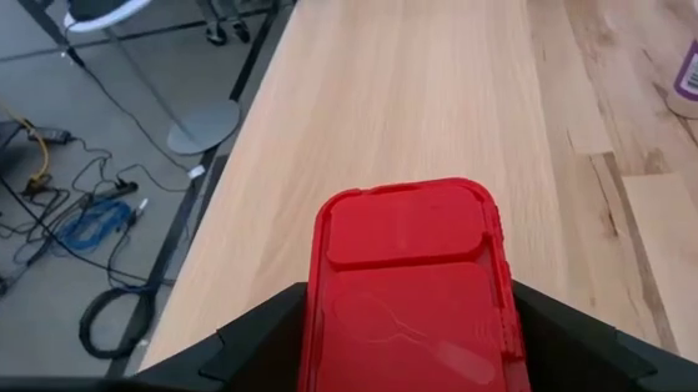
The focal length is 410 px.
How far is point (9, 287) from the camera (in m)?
1.74
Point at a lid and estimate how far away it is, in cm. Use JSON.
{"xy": [413, 382], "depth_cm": 7.8}
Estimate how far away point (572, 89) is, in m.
0.44
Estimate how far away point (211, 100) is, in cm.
223.6
